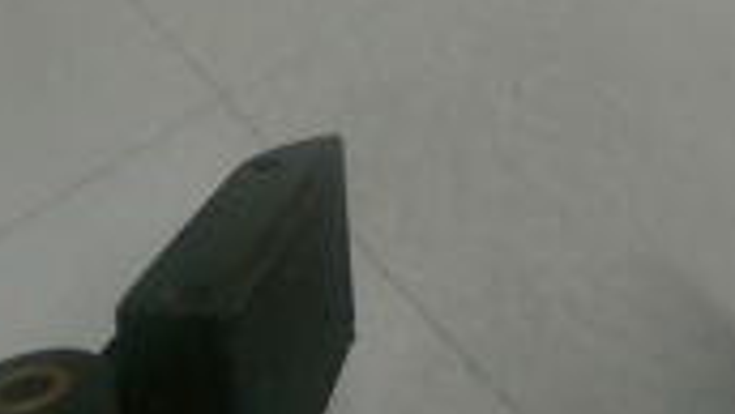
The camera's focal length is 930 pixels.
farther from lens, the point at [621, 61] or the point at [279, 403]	point at [621, 61]
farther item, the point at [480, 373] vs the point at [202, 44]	point at [202, 44]
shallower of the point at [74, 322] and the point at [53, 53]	point at [74, 322]
